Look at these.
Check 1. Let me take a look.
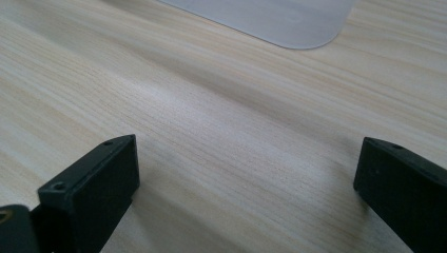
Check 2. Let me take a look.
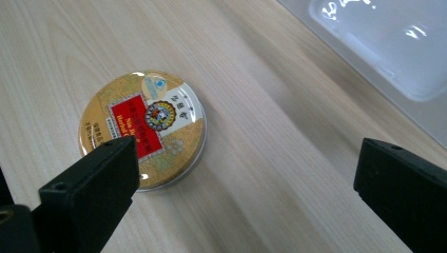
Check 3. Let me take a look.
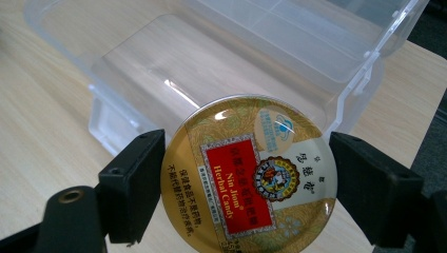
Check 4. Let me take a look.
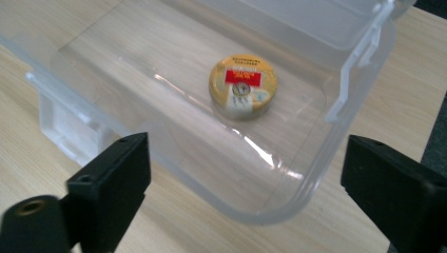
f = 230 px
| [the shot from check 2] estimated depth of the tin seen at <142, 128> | 0.124 m. |
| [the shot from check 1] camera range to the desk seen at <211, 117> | 0.112 m. |
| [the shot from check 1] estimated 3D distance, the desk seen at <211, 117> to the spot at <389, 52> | 0.112 m. |
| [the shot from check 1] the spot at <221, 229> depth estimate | 0.089 m. |
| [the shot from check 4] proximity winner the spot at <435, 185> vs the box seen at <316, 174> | The spot at <435, 185>. |
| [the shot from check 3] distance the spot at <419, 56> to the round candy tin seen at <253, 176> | 0.417 m. |
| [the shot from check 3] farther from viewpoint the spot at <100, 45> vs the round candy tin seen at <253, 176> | The spot at <100, 45>. |
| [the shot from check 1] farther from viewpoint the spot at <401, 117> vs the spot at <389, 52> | The spot at <389, 52>. |
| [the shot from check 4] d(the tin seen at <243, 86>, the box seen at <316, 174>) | 0.117 m. |
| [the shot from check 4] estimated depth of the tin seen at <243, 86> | 0.243 m. |
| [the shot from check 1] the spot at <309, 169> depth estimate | 0.100 m. |
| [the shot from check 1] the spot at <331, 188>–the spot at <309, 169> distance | 0.012 m. |
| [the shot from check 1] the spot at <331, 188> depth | 0.096 m. |
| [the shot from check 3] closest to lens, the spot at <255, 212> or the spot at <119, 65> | The spot at <255, 212>. |
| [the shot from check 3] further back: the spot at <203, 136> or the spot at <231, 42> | The spot at <231, 42>. |
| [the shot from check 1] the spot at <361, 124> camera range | 0.110 m. |
